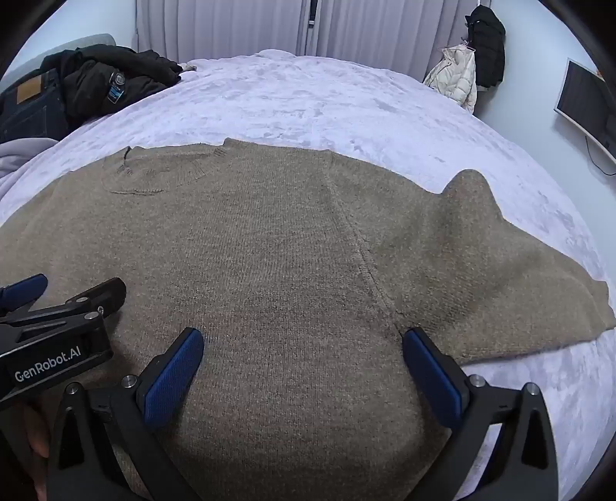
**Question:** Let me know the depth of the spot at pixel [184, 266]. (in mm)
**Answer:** 124 mm

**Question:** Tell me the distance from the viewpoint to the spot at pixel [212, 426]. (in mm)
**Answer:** 71 mm

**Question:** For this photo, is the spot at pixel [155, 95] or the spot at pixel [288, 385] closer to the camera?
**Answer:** the spot at pixel [288, 385]

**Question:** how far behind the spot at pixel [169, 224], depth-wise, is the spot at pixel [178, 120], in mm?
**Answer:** 127 mm

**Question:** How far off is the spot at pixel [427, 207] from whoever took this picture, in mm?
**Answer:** 154 mm

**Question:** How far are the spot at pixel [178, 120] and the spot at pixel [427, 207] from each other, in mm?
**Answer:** 345 mm

